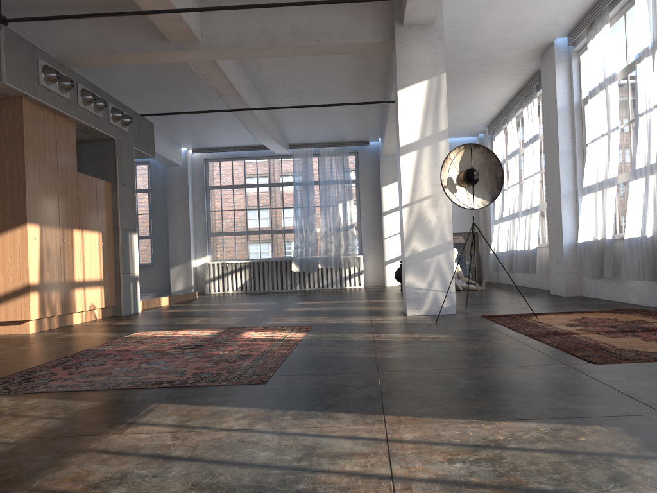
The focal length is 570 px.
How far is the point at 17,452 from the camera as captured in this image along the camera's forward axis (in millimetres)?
2098

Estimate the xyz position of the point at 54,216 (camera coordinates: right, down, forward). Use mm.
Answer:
(-3703, -525, 7063)

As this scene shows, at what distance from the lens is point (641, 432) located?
6.62 feet

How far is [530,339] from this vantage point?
4.38 m

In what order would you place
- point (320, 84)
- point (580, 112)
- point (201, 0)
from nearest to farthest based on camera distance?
1. point (201, 0)
2. point (580, 112)
3. point (320, 84)

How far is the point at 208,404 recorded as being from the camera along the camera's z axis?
2.73m

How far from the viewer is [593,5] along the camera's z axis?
7.61 metres

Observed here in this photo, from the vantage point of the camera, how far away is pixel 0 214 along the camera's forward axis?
21.3 ft

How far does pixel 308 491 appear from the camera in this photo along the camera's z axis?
1.62m

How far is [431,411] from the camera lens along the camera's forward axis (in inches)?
95.2

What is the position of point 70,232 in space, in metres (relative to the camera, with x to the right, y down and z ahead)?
(-3.69, -0.34, 7.42)

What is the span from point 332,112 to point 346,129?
5.32 feet

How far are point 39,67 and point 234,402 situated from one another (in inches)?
228

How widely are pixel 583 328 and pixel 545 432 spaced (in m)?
3.05

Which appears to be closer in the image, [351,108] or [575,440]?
[575,440]

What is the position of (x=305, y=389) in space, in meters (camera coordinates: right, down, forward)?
(-0.25, 0.68, 2.95)

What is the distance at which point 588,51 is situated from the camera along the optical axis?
812 cm

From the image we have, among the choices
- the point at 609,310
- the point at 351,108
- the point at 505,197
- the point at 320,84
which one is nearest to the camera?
the point at 609,310

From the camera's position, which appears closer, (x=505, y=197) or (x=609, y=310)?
(x=609, y=310)

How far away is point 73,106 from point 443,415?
700 centimetres

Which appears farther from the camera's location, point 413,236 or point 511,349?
point 413,236

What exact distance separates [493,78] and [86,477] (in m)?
10.2

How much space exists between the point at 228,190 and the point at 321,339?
11.6 m
